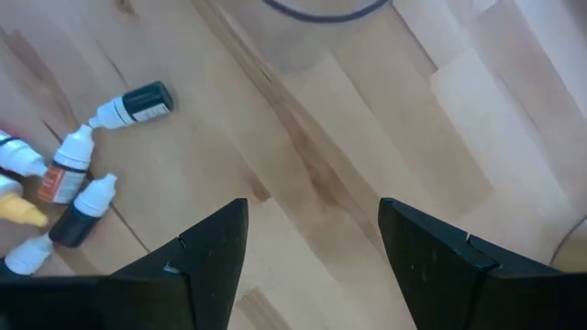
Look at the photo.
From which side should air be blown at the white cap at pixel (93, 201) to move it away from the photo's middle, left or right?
Right.
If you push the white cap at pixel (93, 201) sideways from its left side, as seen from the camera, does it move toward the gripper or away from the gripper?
Toward the gripper.
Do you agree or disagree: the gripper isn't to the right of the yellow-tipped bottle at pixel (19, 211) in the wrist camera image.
Disagree.
